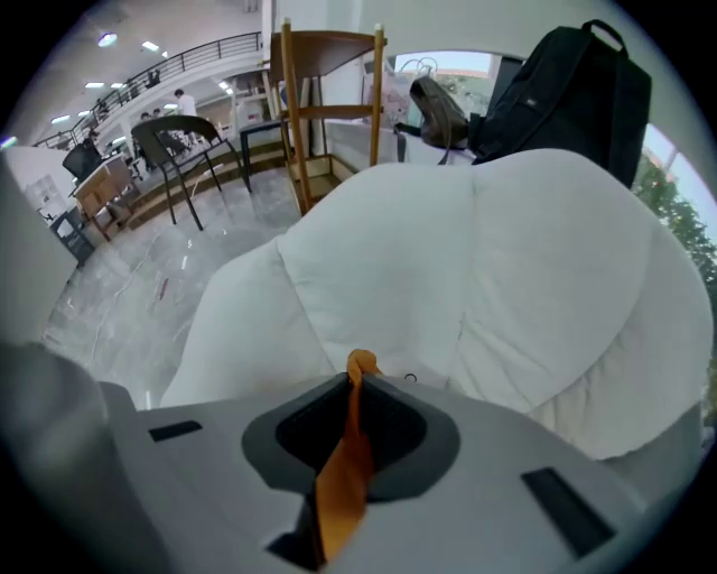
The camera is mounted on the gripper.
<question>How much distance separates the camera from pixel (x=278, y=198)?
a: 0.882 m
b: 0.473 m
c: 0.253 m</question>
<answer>a</answer>
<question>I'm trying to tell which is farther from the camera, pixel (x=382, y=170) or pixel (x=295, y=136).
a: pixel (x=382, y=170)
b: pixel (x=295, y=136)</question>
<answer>b</answer>
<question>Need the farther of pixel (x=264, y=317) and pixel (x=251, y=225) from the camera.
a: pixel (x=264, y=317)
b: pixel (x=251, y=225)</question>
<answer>b</answer>
